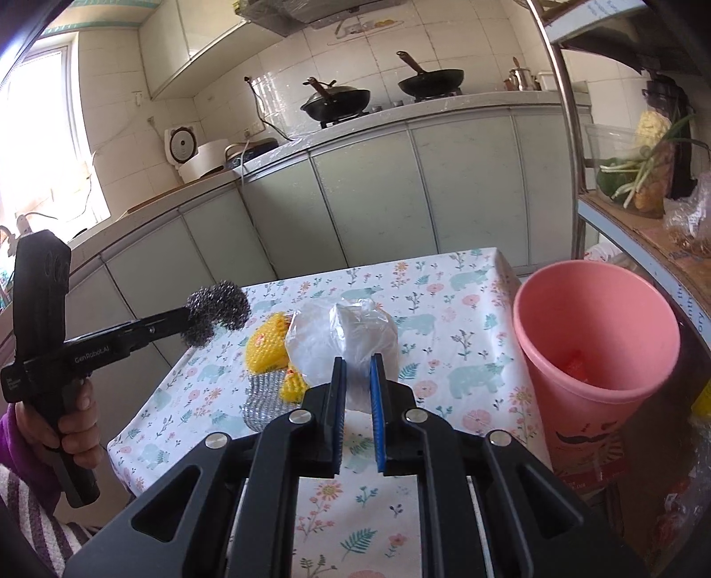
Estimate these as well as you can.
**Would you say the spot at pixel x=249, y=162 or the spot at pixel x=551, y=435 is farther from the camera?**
the spot at pixel x=249, y=162

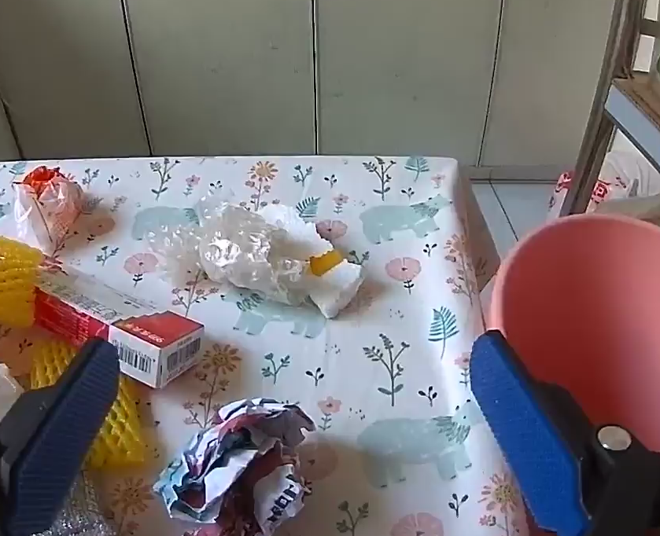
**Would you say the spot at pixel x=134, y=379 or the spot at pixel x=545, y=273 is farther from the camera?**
the spot at pixel x=545, y=273

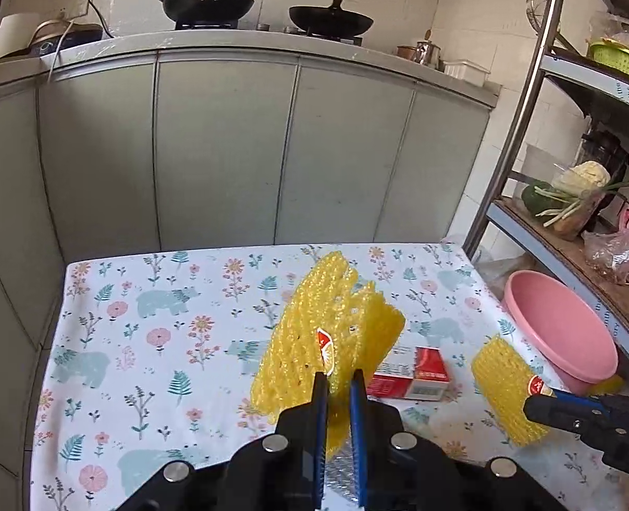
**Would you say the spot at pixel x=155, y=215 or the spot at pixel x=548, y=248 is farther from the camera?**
the spot at pixel x=155, y=215

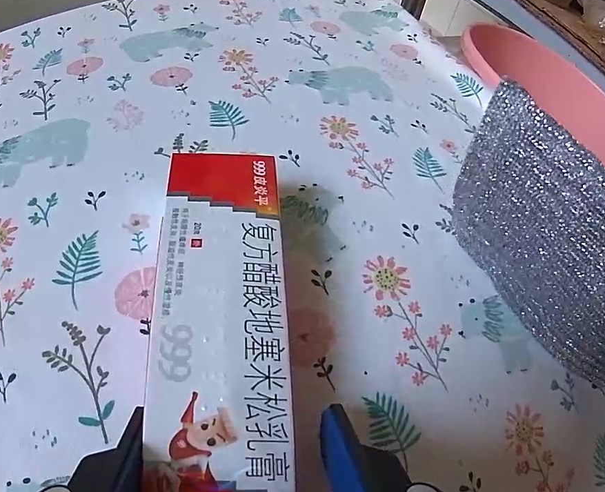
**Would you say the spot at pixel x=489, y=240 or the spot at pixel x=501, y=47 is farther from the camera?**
the spot at pixel x=501, y=47

